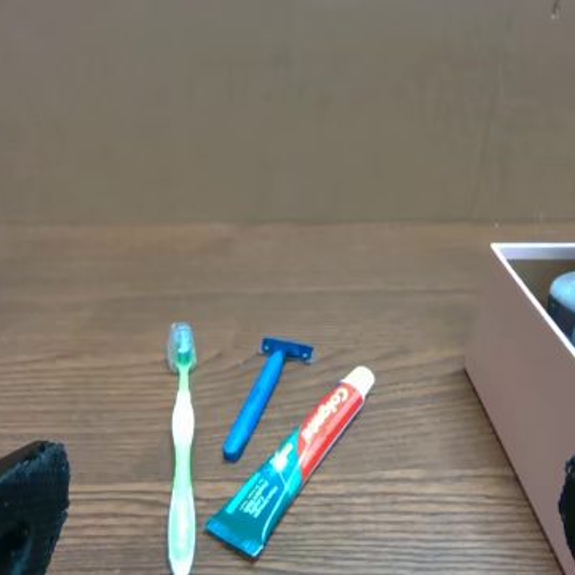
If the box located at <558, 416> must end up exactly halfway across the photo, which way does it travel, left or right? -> Left
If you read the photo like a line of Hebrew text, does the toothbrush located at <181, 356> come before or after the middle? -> After
